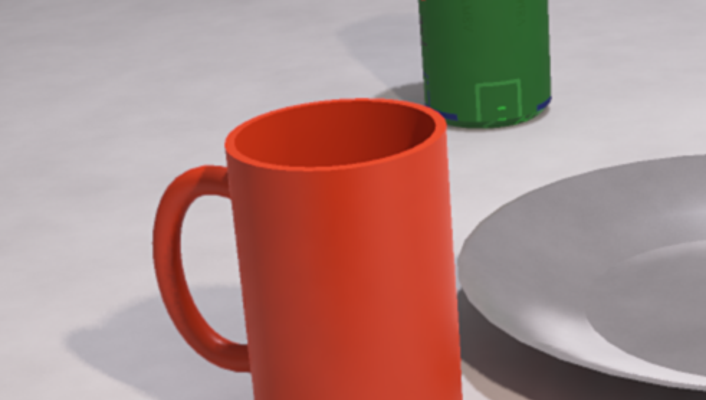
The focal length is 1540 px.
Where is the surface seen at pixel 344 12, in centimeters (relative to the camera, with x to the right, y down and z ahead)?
(-0.6, -12.9, 106.8)

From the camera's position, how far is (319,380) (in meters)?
0.474

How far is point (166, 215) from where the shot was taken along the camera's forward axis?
0.510m

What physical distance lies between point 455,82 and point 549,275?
0.213m

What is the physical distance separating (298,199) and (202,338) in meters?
0.092

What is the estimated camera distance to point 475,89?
0.797 m

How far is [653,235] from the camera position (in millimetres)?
645

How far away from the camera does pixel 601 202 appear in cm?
65.6

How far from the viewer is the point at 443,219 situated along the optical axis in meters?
0.475

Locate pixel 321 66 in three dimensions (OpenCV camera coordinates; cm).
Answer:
(-1.9, -8.1, 94.5)

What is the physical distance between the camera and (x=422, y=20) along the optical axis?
0.808 meters

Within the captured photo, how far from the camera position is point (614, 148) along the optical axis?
765mm

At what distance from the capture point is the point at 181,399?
1.821 feet

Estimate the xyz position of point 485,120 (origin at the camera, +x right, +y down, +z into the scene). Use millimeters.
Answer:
(68, -41, 802)

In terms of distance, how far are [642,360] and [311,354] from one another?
0.450 ft
